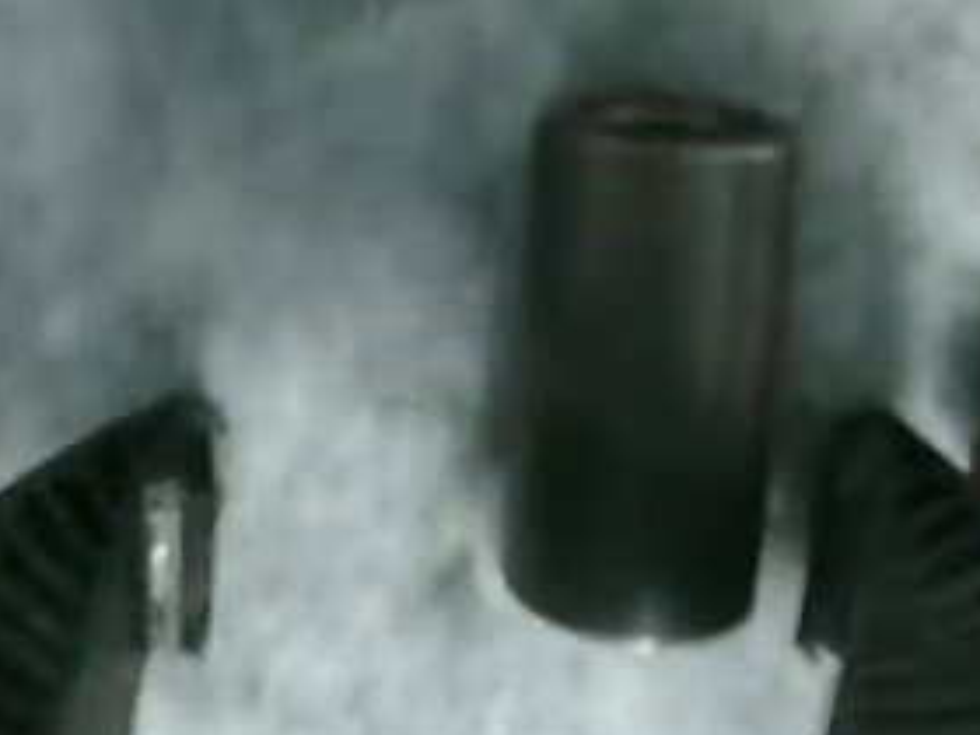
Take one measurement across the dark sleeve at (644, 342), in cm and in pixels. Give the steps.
Actual size ≈ 3.6 cm
Endpoints: (613, 640), (671, 93)
Apparent size = sqrt((671 - 613)^2 + (640 - 93)^2) = 550 px
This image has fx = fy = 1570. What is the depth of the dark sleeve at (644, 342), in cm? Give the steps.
Depth = focal length * actual size / apparent size = 1570 * 3.6 / 550 = 10.3 cm
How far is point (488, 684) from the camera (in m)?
0.120
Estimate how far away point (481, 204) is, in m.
0.112
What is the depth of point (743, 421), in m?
0.103
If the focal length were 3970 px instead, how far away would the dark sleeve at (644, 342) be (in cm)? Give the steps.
Depth = focal length * actual size / apparent size = 3970 * 3.6 / 550 = 26.0 cm
